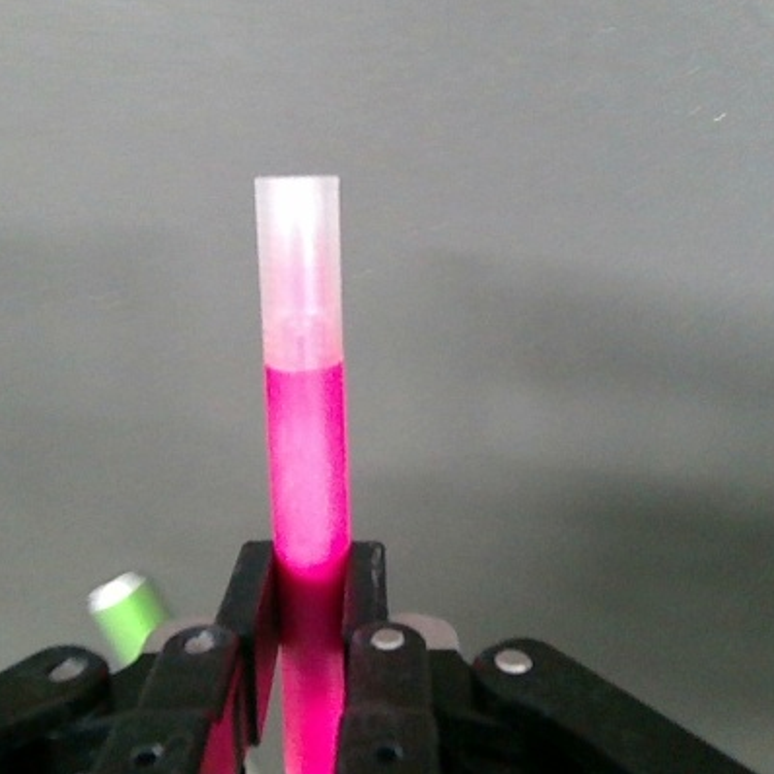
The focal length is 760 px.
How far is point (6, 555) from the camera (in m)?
0.328
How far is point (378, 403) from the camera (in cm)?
29.5
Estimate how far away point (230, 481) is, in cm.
30.9
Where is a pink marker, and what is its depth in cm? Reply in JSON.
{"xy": [298, 209], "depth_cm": 13.2}
